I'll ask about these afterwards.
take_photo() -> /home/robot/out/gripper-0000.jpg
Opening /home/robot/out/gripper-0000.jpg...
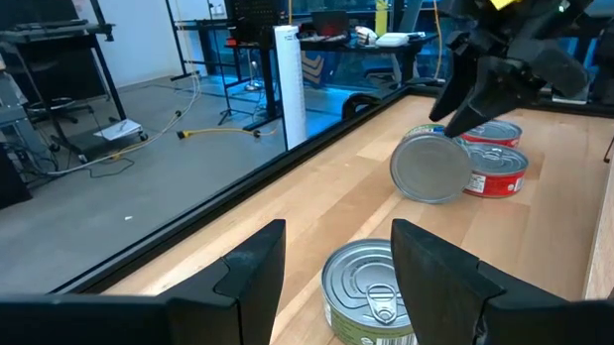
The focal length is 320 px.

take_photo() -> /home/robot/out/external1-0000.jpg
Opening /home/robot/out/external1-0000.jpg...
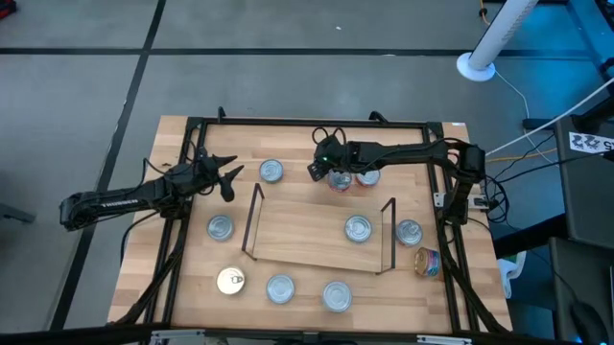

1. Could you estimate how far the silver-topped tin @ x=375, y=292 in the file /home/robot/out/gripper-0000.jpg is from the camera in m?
Depth: 0.23 meters.
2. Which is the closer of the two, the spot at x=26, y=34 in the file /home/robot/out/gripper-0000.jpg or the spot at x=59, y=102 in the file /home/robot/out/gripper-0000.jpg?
The closer one is the spot at x=26, y=34 in the file /home/robot/out/gripper-0000.jpg.
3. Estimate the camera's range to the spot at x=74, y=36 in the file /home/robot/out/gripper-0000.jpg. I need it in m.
Maybe 2.83 meters.
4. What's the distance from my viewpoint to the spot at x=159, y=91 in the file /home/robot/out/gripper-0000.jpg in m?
It's about 4.70 meters away.
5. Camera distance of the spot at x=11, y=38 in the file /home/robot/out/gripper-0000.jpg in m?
About 2.57 meters from the camera.
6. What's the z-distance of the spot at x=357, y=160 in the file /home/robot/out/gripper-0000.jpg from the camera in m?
It's 0.47 meters away.
